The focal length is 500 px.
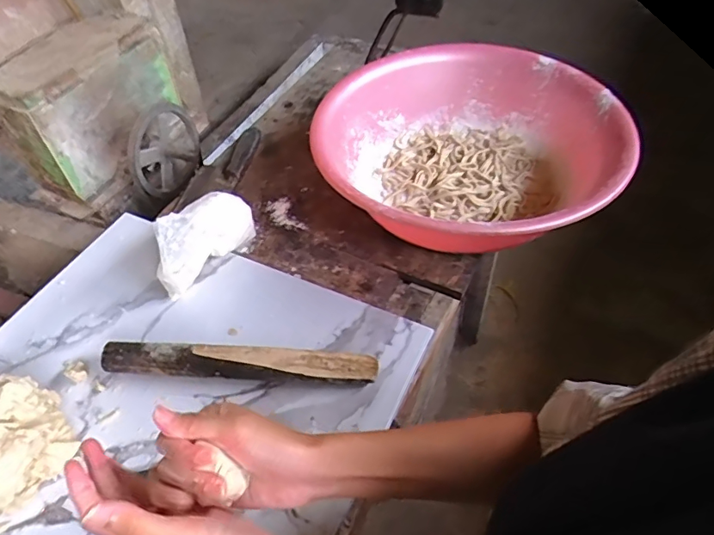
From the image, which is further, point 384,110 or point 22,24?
point 22,24

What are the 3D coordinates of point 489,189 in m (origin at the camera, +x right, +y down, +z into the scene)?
(0.192, -0.112, 0.727)

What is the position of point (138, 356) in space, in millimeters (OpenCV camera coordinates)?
(-240, 98, 553)

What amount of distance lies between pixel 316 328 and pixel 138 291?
9.59 inches

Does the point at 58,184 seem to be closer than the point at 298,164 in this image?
No

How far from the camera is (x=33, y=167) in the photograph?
1.013 meters

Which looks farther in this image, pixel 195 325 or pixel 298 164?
pixel 298 164

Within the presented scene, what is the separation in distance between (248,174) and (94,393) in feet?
1.266

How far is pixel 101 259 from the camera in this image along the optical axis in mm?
694

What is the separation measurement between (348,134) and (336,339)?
13.04 inches

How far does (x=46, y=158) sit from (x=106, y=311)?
50.4 centimetres

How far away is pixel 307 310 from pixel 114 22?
0.817 m

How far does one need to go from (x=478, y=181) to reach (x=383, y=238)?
171mm

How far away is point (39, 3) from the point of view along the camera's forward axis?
163.6 centimetres

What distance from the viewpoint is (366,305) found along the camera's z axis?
0.622 meters

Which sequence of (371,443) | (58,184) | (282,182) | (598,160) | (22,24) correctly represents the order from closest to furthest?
(371,443)
(598,160)
(282,182)
(58,184)
(22,24)

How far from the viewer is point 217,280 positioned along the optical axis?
0.668 m

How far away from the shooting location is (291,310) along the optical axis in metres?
0.623

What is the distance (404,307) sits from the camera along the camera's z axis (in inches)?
26.26

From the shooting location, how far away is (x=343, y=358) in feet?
1.811

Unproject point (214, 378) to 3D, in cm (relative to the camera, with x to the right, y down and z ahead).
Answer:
(-15.8, 12.4, 56.0)

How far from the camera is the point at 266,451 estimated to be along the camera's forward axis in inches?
12.83

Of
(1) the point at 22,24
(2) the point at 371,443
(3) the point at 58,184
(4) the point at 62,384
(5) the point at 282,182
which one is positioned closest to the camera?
(2) the point at 371,443
